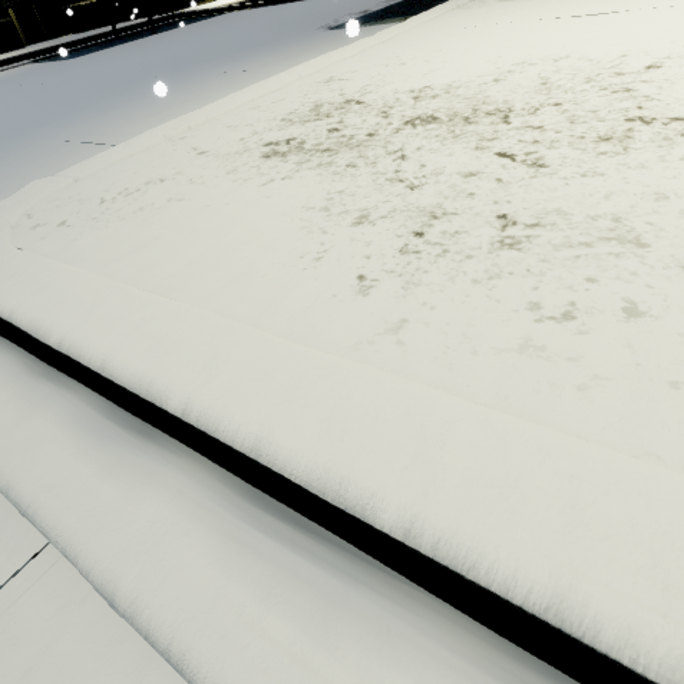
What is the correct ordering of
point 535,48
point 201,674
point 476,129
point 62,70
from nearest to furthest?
point 201,674
point 476,129
point 535,48
point 62,70

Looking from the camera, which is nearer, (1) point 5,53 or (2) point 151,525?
(2) point 151,525

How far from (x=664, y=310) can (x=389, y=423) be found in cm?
81

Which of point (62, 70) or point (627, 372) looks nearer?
point (627, 372)

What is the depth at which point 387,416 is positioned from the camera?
3.42 feet

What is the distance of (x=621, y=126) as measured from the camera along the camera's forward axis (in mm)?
2292

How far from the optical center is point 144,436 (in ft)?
4.53

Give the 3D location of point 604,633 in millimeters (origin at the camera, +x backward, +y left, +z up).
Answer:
(-693, -392, -440)

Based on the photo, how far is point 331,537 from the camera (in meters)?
1.05

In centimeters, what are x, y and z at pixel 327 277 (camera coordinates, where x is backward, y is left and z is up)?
(-161, 5, 22)

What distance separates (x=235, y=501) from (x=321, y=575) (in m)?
0.31

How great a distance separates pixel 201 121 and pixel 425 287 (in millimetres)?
2936

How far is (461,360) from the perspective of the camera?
3.97 ft

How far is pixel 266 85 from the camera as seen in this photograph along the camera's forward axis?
13.8ft

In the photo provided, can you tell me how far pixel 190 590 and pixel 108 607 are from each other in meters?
0.24

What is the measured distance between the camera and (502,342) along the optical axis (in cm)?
123

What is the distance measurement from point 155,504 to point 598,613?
39.9 inches

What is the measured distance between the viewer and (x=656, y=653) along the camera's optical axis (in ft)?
2.14

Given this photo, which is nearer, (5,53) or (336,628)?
(336,628)

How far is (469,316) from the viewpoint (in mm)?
1338

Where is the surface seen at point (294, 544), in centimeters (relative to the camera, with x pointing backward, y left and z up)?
(-106, 11, -48)

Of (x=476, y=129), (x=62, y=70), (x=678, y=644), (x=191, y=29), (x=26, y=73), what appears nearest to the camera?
(x=678, y=644)

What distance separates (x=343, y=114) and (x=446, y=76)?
3.03 ft
